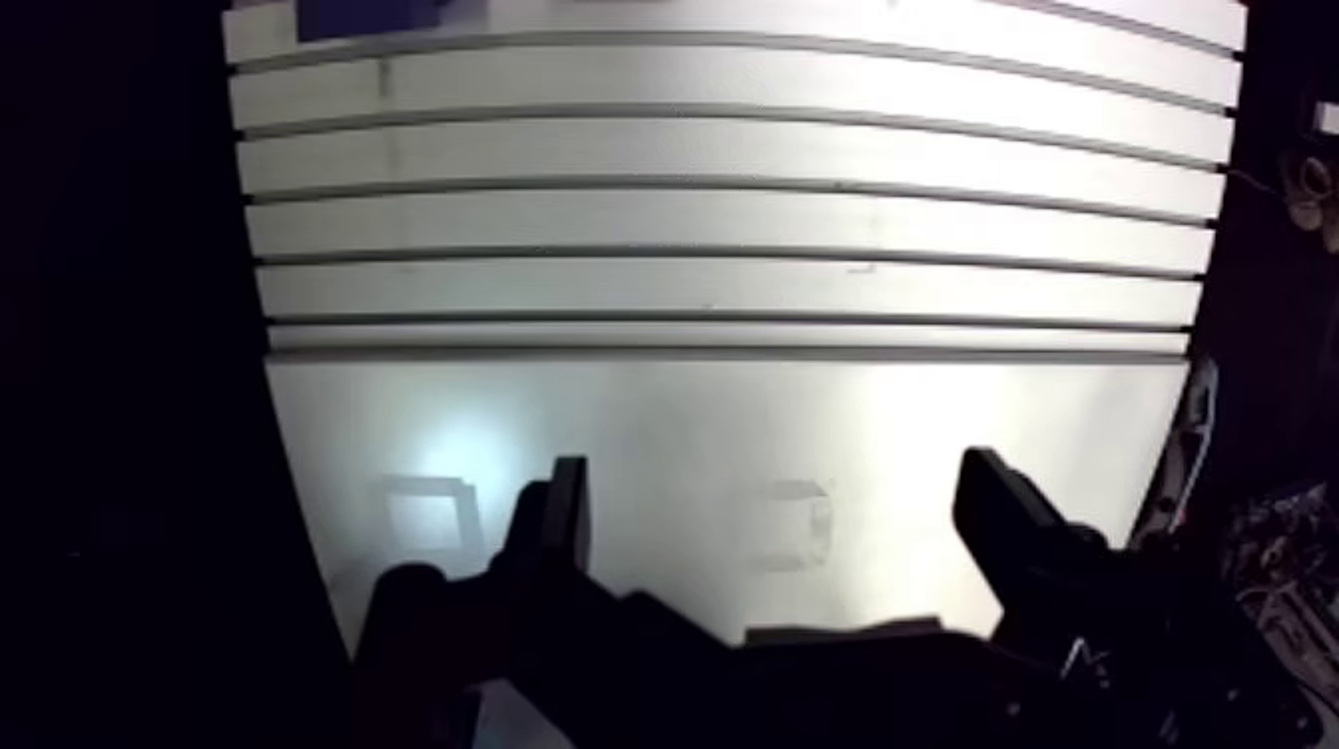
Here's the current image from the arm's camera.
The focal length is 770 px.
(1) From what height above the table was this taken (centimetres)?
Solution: It's 52 centimetres up.
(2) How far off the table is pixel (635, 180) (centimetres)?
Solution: It's 0 centimetres up.
